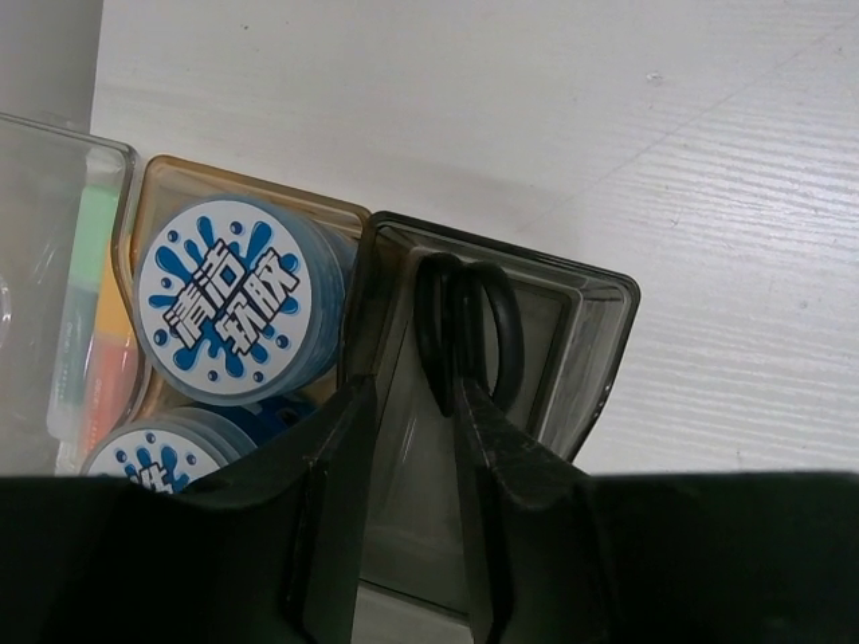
> Give the horizontal offset in the image from the fingertips to the scissors seen at [451, 311]. [mm] Format: JSON Positive means right.
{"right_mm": 13}
> Estimate how far from the lens the scissors seen at [451, 311] is. [mm] Format: JSON
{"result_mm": 192}
